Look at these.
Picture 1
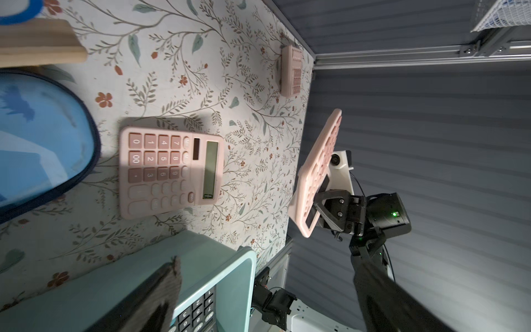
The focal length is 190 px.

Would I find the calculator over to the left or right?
Left
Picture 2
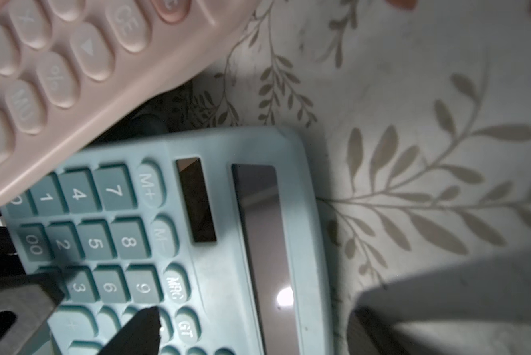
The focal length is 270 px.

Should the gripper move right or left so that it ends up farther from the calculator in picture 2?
Right
